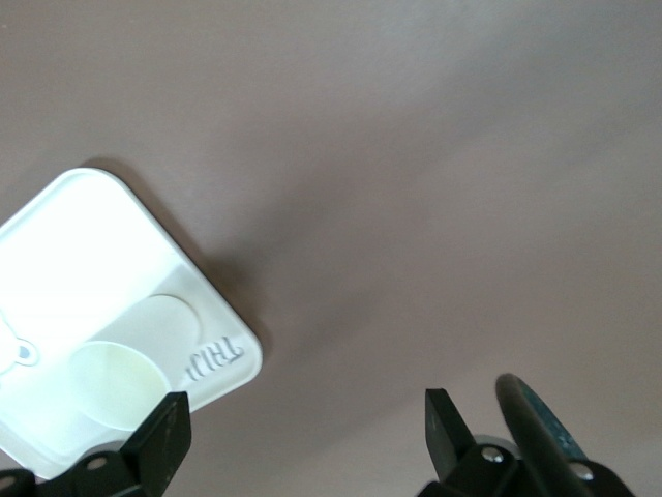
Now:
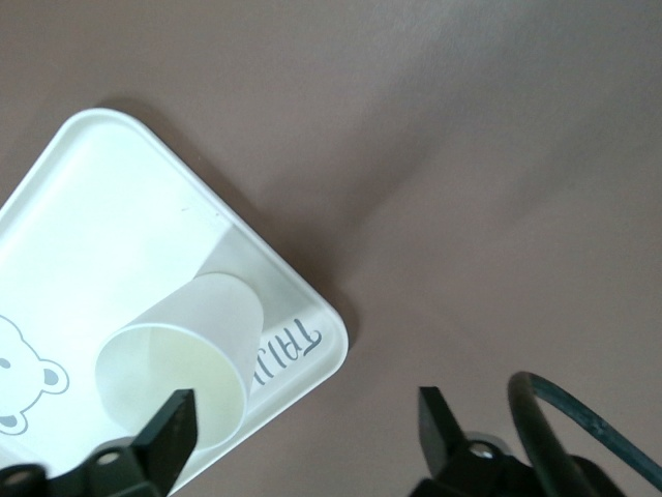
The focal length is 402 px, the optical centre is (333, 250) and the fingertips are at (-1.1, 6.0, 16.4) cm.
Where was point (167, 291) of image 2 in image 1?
[125, 302]
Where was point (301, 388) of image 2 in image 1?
[222, 388]
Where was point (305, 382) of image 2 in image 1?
[226, 384]
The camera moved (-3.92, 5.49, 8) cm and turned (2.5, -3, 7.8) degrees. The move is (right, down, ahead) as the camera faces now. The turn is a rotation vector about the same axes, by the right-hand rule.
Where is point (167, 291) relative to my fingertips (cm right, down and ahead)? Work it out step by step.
Match in image 1: (125, 302)
Lens distortion: small
Without the rotation = (125, 302) rotated by (-2.5, 3, -7.8) degrees = (159, 344)
Shift in y = 344 − 291 = 53 px
Pixels from centre = 344 − 250 = 94 px
Depth = (focal length × move down − pixels from centre × move ahead) / shift = (402 × 5.49 − 94 × 8) / 53 = (2206.98 − 752) / 53 = 1454.98 / 53 = 27.5 cm
Right of the camera = (x − centre x) × depth / focal length = (167 − 333) × 27.5 / 402 = -11.4 cm
Down from the camera = (y − centre y) × depth / focal length = (291 − 250) × 27.5 / 402 = 2.8 cm
Offset = (right, down, depth) − fingertips = (-11.4, 2.8, 27.5) − (-1.1, 6.0, 16.4) = (-10.3, -3.2, 11.1) cm
Between the fingers? no
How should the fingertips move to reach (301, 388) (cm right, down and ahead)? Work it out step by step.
Match in image 1: (222, 388)
Lens distortion: small
Without the rotation = (222, 388) rotated by (-2.5, 3, -7.8) degrees = (264, 419)
Shift in x = 264 − 301 = -37 px
Pixels from centre = 264 − 333 = -69 px
Depth = (focal length × move right − pixels from centre × move ahead) / shift = (402 × (-3.92) − (-69) × 8) / (-37) = (-1575.84 − (-552)) / (-37) = -1023.84 / (-37) = 27.7 cm
Right of the camera = (x − centre x) × depth / focal length = (301 − 333) × 27.7 / 402 = -2.2 cm
Down from the camera = (y − centre y) × depth / focal length = (388 − 250) × 27.7 / 402 = 9.5 cm
Offset = (right, down, depth) − fingertips = (-2.2, 9.5, 27.7) − (-1.1, 6.0, 16.4) = (-1.1, 3.5, 11.3) cm
Between the fingers? no
